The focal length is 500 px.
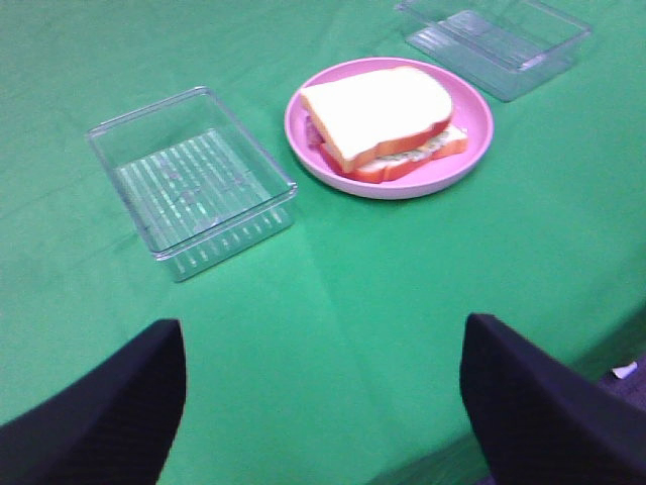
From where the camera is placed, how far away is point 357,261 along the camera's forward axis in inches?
17.12

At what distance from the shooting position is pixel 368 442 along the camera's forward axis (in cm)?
33.9

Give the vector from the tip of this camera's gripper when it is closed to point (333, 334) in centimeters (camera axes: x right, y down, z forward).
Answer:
(1.0, 5.8, 27.0)

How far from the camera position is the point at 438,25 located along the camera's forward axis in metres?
0.595

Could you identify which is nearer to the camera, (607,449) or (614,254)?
(607,449)

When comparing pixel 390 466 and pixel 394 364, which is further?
pixel 394 364

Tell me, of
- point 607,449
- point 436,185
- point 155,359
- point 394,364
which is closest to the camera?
point 607,449

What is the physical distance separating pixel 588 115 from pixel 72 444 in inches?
23.52

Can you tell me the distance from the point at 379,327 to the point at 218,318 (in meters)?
0.129

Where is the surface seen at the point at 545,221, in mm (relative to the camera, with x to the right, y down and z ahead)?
(204, 1, 455)

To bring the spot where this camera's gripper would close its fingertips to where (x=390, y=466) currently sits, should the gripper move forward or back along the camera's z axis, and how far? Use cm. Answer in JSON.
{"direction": "forward", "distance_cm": 20.8}

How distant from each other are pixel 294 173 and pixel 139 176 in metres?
0.160

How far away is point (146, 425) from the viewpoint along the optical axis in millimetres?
97

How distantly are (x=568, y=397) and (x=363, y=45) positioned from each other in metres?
0.634

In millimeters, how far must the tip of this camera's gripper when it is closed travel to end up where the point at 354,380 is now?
261

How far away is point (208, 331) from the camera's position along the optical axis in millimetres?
397

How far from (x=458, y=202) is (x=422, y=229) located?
0.165ft

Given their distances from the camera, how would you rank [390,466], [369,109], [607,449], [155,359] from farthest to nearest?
1. [369,109]
2. [390,466]
3. [155,359]
4. [607,449]

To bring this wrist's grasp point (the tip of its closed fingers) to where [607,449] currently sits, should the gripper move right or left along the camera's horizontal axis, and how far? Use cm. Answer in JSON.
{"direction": "right", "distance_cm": 3.8}

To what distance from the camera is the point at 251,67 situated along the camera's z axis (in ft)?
2.101

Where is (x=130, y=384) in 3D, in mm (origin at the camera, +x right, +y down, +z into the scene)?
(-34, 29, 89)

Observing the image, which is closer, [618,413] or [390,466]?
[618,413]

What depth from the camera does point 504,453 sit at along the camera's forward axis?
0.325 ft

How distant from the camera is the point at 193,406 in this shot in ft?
1.177

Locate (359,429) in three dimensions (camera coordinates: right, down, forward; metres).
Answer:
(0.027, 0.144, 0.344)

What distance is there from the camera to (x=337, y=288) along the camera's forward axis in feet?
1.370
